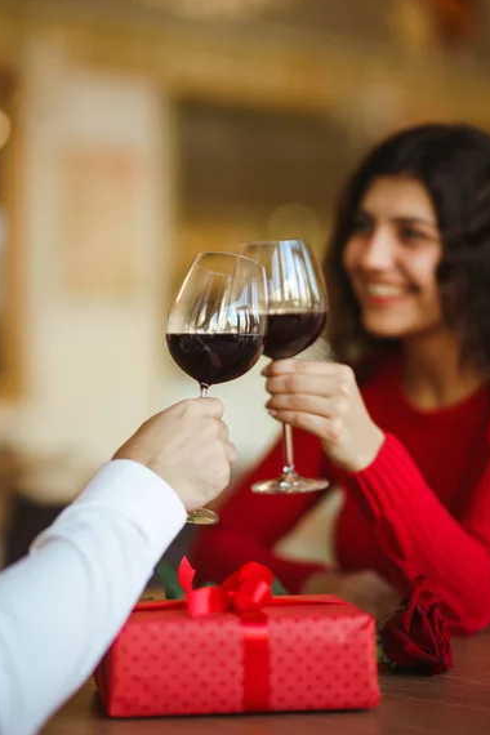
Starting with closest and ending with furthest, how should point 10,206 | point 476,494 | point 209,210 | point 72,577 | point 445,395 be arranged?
point 72,577, point 476,494, point 445,395, point 10,206, point 209,210

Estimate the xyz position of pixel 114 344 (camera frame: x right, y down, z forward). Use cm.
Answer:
(-84, -14, 635)

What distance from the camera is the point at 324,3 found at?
19.6 feet

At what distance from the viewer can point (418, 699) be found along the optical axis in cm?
95

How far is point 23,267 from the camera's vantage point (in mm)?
5984

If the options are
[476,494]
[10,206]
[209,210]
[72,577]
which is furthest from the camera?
[209,210]

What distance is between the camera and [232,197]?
7292 millimetres

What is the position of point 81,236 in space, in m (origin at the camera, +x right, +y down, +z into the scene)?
(-1.01, -0.81, 6.16)

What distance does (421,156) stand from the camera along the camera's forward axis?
1689mm

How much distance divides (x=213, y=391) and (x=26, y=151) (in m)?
2.16

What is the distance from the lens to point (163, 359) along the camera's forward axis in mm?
6679

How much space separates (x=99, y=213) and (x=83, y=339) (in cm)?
80

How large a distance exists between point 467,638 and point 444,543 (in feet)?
0.41

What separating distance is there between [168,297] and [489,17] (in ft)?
8.96

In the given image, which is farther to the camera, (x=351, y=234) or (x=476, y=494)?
(x=351, y=234)

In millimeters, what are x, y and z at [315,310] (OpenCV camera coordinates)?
(89, -73, 1260)

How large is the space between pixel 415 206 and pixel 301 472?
0.52 meters

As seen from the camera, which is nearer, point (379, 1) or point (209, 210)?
point (379, 1)

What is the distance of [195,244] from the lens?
6.95 meters

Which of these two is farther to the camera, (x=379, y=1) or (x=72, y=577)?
(x=379, y=1)

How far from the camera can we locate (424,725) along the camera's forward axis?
0.87m

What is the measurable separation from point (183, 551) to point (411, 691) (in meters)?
1.03

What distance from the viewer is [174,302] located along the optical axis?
1.04 metres
